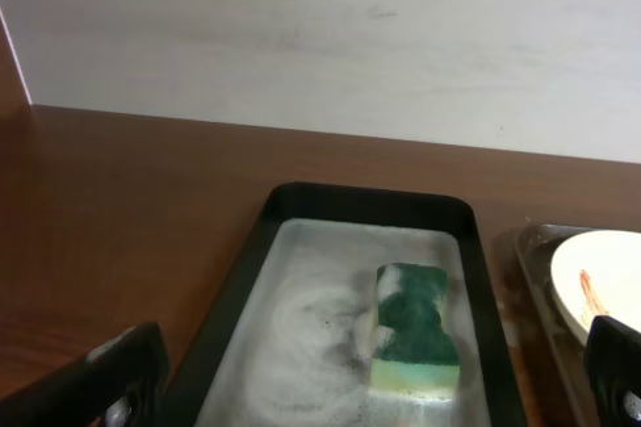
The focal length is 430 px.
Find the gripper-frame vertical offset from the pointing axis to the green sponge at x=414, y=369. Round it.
The TCP, moving up or down in the end effector's frame to center on the green sponge at x=414, y=369, needs to go 14cm down.
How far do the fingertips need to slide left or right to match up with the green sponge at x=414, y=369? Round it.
The TCP must translate sideways to align with the green sponge, by 2cm to the right.
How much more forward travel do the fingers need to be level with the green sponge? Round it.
In the gripper's forward direction, the gap from the tips to the green sponge measures 11cm.
